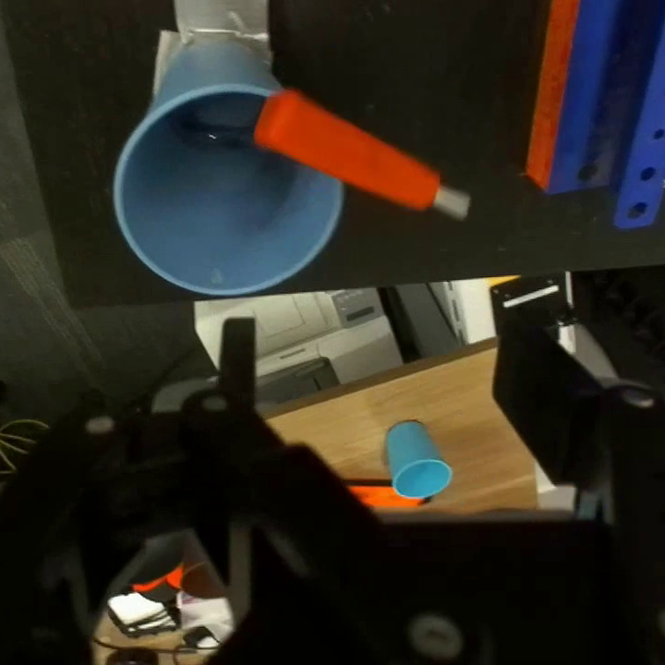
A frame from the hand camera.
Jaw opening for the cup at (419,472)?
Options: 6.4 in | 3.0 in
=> 3.0 in
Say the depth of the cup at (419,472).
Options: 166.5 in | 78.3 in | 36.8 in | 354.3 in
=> 36.8 in
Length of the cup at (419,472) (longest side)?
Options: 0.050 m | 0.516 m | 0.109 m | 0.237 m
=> 0.109 m
